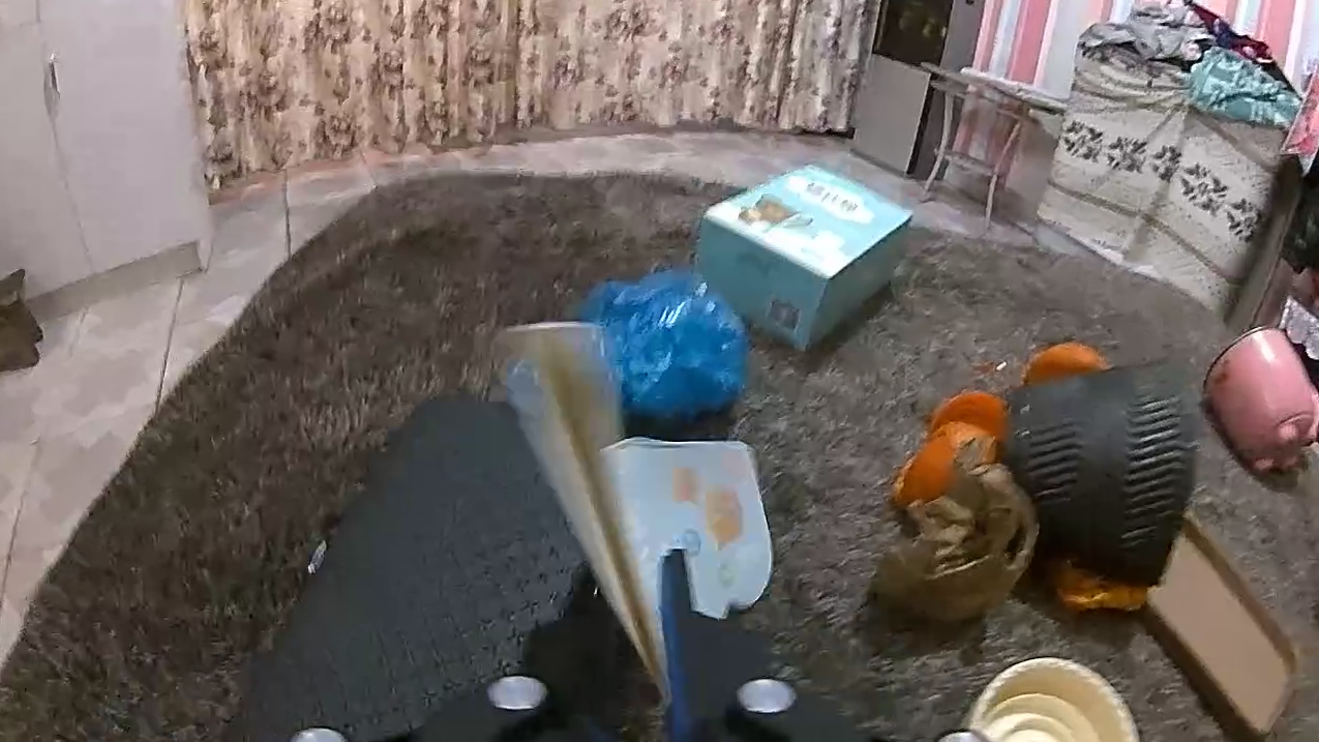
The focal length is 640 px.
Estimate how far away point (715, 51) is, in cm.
231.4
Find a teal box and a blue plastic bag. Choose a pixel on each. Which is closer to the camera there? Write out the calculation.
Teal box: pixel (803, 248), depth ≈ 27.3 cm
Blue plastic bag: pixel (677, 347), depth ≈ 21.5 cm
Comparison: 21.5 < 27.3
Closer: blue plastic bag
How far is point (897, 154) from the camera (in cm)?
247.2
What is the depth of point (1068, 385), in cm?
19.1
